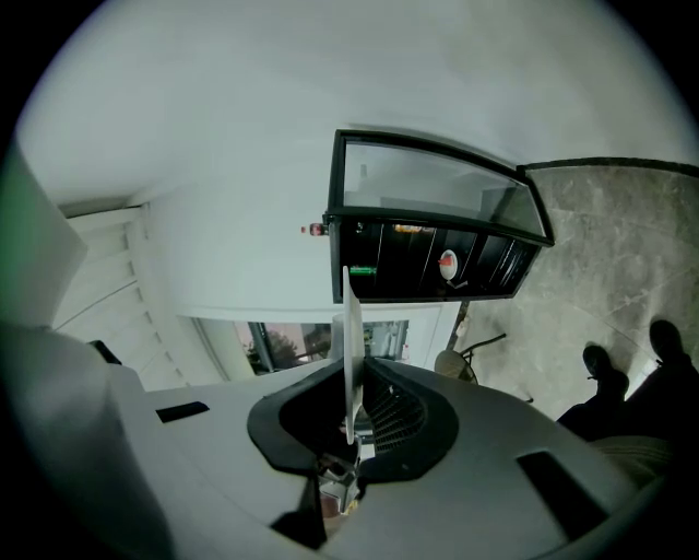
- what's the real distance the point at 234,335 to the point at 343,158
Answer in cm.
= 174.6
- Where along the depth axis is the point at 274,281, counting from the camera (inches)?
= 38.2
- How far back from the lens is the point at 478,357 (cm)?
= 100.1
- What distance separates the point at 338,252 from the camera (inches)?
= 21.4
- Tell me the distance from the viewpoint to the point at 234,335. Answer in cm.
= 136.6
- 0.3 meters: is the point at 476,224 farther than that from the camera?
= yes
